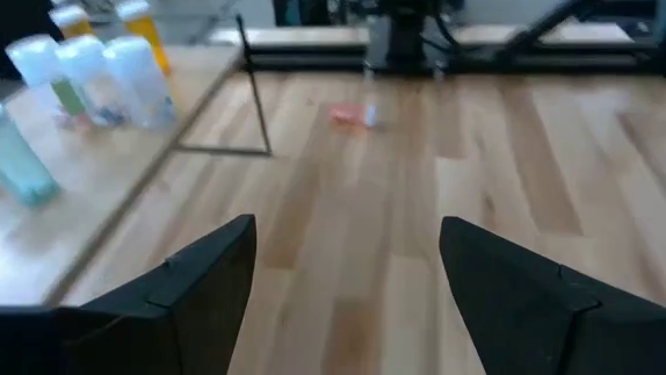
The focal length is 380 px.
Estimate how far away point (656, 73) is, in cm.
52.0
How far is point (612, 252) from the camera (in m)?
0.330
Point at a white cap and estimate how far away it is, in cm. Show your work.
Pixel: (31, 51)
Opposite edges: (18, 69), (56, 49)
Size in the image = sqrt((56 - 18)^2 + (69 - 49)^2) = 43 px
Real size: about 3.0 cm
Distance = focal length * real size / size in the image = 380 * 3.0 / 43 = 26.5 cm
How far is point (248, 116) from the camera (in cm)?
55.4
